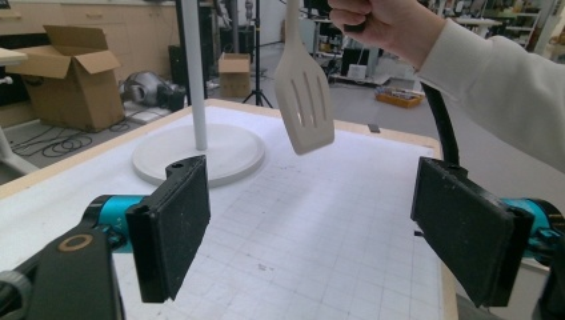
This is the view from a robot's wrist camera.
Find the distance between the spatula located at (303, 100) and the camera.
around 27.3 cm
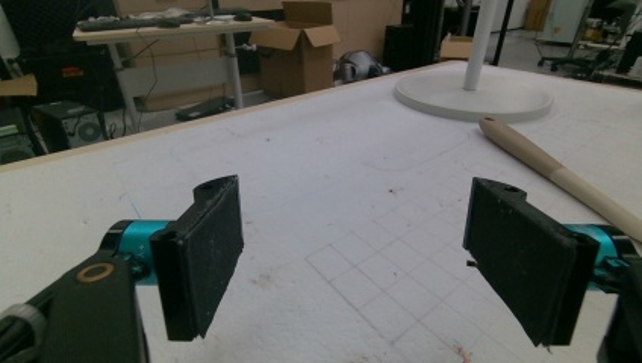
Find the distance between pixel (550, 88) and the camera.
around 50.8 cm
